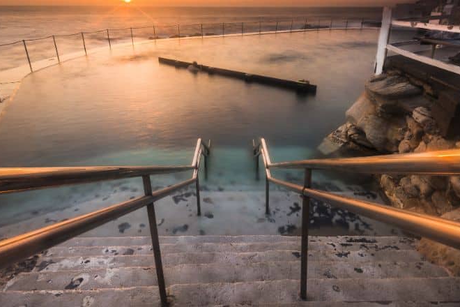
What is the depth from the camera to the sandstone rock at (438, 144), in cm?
432.0
